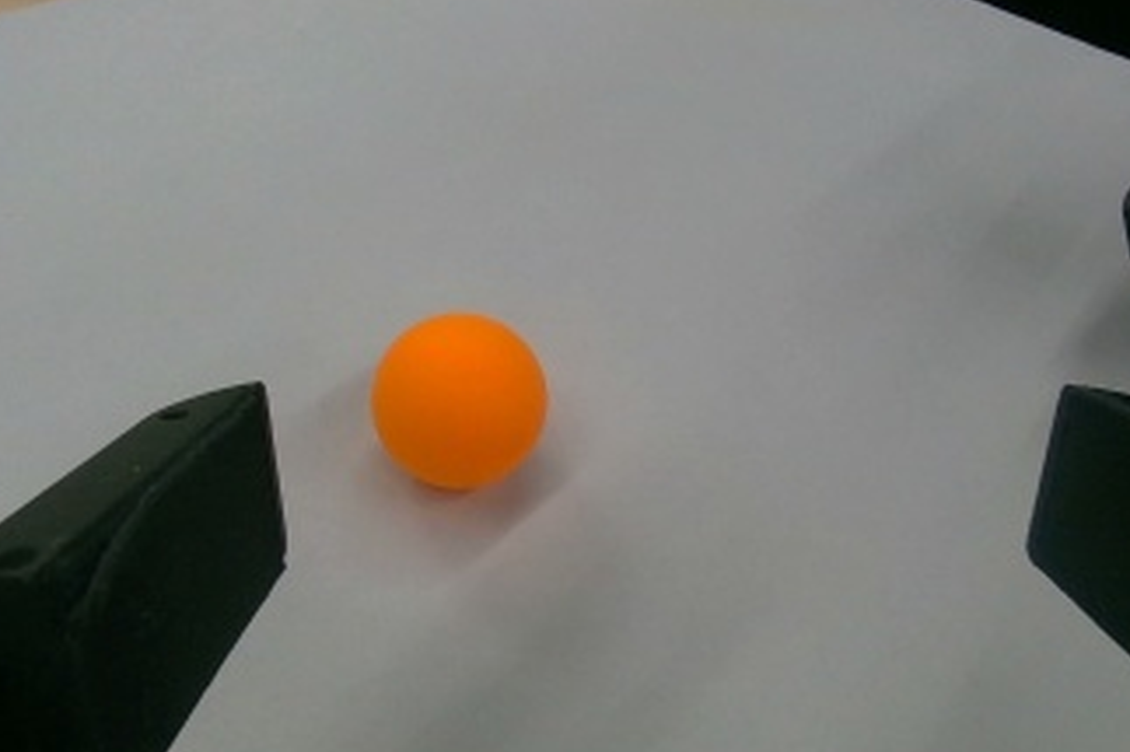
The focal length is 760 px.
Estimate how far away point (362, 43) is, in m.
0.312
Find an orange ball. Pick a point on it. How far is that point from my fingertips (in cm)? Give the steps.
Where the fingertips would meet: pixel (642, 442), depth ≈ 11.2 cm
Orange ball: pixel (456, 386), depth ≈ 16.3 cm
Forward = object depth - fingertip depth = 16.3 - 11.2 = 5.1 cm
Right of the fingertips ≈ -3.5 cm
Down from the fingertips ≈ -0.9 cm
Distance = √(forward² + right² + down²) = √(5.1² + (-3.5)² + (-0.9)²) = 6.3 cm
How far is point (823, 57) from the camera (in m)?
0.350
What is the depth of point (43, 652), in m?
0.056
